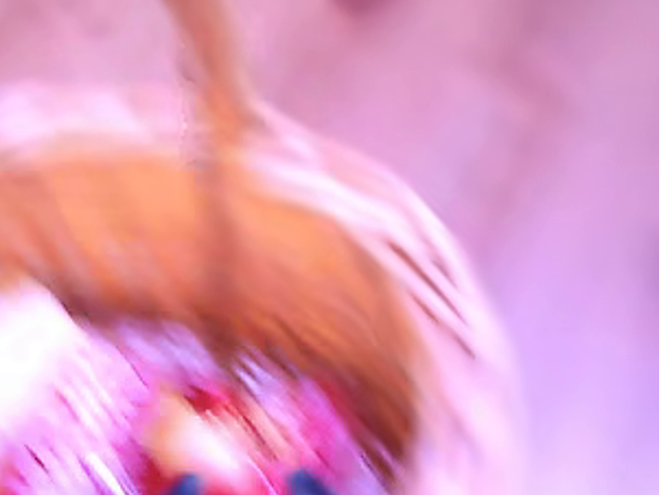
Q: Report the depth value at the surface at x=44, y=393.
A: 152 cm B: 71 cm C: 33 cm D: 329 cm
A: C
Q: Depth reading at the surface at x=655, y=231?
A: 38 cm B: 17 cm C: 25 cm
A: A
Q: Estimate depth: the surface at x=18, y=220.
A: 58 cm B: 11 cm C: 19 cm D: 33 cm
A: D
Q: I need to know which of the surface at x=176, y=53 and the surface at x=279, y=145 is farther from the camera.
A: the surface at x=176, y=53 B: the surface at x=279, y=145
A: A
